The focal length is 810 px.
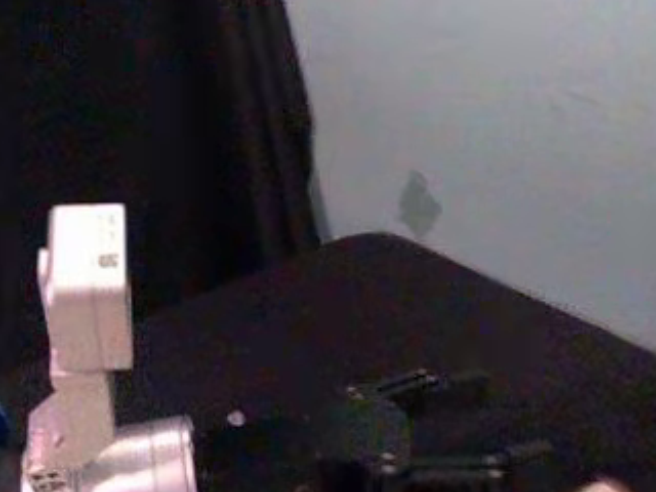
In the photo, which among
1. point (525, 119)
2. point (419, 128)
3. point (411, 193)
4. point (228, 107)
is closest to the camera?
point (525, 119)

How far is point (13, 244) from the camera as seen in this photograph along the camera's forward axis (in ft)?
2.66

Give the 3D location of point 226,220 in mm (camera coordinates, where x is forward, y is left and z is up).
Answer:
(962, 122, 30)

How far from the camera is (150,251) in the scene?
2.984 feet

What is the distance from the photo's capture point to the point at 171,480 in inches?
12.78

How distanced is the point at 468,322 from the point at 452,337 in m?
0.02

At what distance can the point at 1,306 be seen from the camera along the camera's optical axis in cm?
81.8

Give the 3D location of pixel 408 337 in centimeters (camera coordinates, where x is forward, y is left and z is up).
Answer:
(67.8, -6.7, -7.7)

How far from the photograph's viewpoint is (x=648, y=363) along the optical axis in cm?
59.0

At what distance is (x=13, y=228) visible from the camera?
2.650 ft

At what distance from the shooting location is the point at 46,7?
2.561ft

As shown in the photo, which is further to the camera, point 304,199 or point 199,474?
point 304,199

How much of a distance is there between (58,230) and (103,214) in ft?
0.05

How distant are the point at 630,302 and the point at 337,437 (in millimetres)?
355

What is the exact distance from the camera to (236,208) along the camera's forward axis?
3.170ft

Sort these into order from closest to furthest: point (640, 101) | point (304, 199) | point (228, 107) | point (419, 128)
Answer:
point (640, 101), point (419, 128), point (228, 107), point (304, 199)

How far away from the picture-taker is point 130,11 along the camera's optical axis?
2.736 ft

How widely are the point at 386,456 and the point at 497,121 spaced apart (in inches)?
16.09

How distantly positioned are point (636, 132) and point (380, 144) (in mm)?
316

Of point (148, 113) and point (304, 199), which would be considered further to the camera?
point (304, 199)

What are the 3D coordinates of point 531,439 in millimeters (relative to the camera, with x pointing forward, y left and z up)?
(538, -135, -129)

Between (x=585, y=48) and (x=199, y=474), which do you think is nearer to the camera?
(x=199, y=474)

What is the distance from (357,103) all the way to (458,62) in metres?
0.17
